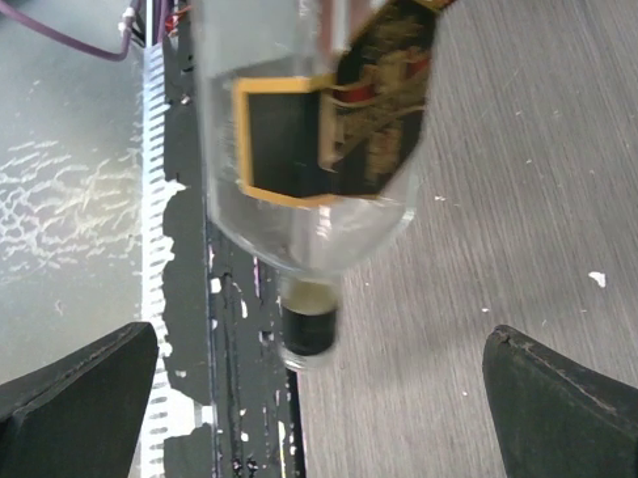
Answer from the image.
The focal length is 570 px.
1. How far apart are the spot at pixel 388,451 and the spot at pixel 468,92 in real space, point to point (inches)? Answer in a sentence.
The segment joining the spot at pixel 388,451 and the spot at pixel 468,92 has a length of 9.3 inches.
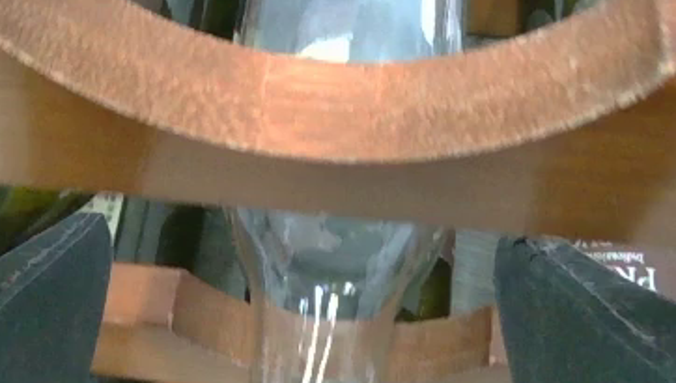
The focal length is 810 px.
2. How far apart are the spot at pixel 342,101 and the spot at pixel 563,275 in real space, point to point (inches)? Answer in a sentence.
The segment joining the spot at pixel 342,101 and the spot at pixel 563,275 has a length of 1.7 inches.
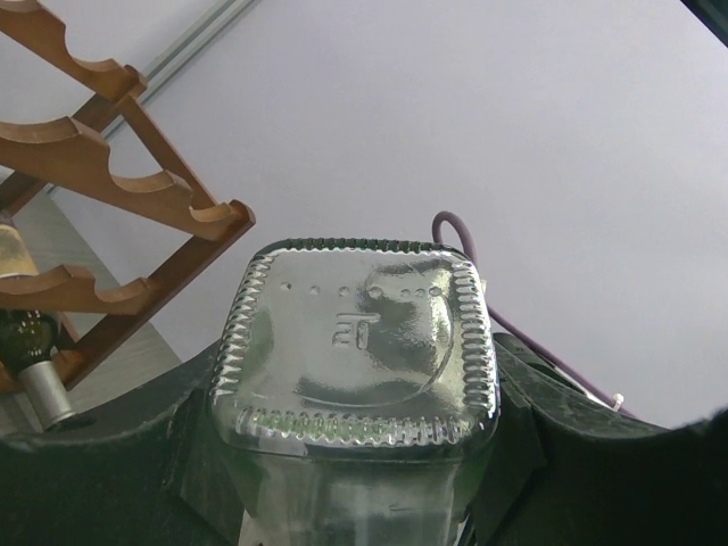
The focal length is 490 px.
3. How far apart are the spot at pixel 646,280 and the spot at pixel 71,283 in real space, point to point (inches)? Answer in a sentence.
The segment joining the spot at pixel 646,280 and the spot at pixel 71,283 has a length of 28.9 inches.
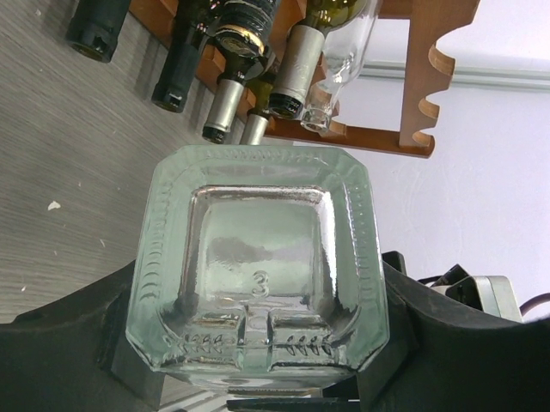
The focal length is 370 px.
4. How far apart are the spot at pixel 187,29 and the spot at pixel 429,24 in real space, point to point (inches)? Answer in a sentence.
The segment joining the spot at pixel 187,29 and the spot at pixel 429,24 has a length of 7.8 inches.
